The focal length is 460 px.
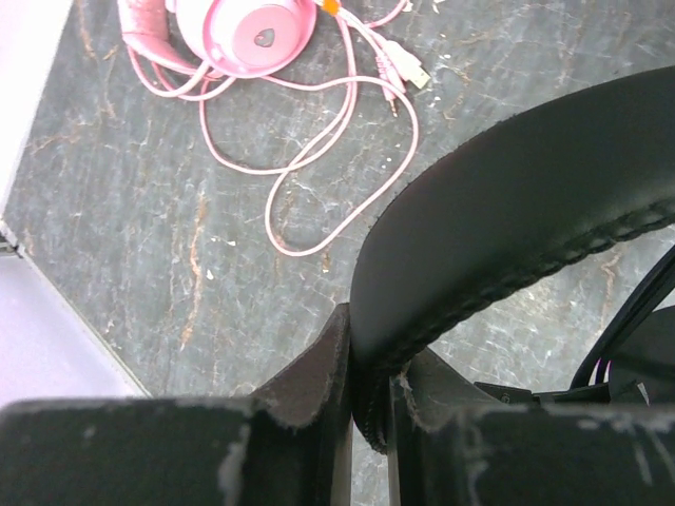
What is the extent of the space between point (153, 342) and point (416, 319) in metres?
0.521

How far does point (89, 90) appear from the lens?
534mm

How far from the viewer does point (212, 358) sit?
1.644ft

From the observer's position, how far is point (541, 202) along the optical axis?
70 millimetres

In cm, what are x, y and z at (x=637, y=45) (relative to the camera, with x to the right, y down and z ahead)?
(19.6, -13.6, 28.0)

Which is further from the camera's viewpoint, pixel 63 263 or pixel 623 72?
pixel 63 263

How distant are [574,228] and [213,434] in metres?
0.057

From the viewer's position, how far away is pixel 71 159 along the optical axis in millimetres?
566

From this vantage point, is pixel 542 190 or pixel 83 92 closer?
pixel 542 190

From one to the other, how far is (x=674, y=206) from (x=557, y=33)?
29.9cm

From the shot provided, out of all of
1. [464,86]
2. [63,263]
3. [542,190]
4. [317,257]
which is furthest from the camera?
[63,263]

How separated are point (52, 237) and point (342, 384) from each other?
636 millimetres

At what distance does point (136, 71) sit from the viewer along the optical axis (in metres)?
0.482

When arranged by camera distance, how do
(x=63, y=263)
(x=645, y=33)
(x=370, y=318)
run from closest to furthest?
1. (x=370, y=318)
2. (x=645, y=33)
3. (x=63, y=263)

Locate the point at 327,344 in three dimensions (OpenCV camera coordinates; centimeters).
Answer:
(-0.2, 2.0, 10.0)

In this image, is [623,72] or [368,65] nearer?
[623,72]

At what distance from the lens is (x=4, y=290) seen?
0.654 m

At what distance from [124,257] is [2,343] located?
20.5 centimetres

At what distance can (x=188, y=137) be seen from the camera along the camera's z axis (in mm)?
473

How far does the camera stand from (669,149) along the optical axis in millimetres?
63

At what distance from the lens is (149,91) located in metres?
0.490

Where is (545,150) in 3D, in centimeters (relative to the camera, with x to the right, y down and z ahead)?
(3.5, -1.7, 7.4)

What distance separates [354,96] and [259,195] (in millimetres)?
134
